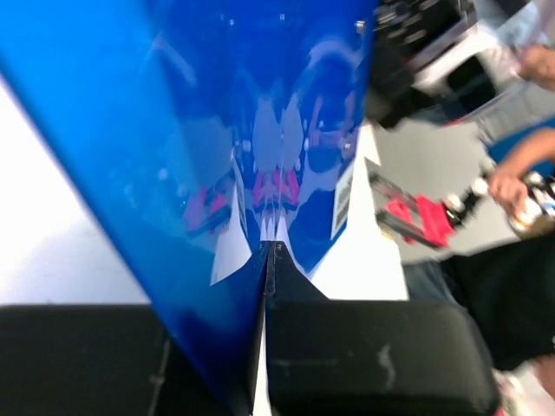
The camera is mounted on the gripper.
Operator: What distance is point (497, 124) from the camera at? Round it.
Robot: around 226 cm
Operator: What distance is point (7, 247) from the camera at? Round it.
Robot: around 29 cm
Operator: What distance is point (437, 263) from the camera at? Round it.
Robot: around 118 cm
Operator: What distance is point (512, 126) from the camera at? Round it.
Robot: around 214 cm
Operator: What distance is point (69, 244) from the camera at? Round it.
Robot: around 33 cm
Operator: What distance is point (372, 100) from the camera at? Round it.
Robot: around 30 cm
